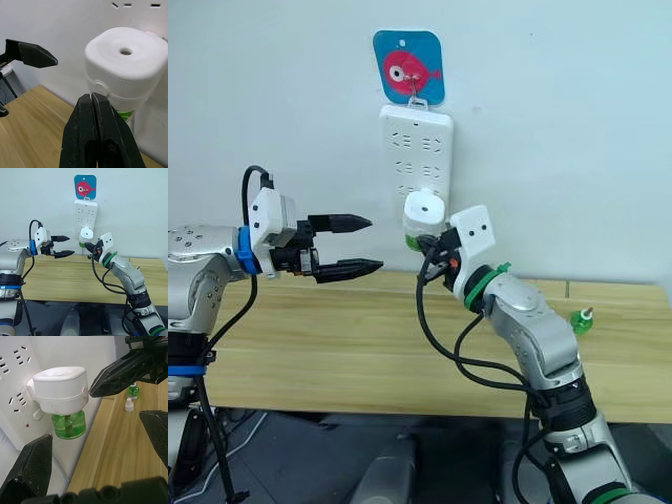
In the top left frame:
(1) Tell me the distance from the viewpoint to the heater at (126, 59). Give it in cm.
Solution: 9.2
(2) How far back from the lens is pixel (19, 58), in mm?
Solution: 161
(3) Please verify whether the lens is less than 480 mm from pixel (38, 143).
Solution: Yes.
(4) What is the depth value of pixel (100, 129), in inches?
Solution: 2.5
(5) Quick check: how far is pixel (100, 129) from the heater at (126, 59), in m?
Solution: 0.051
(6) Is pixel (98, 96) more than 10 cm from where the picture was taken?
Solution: No.
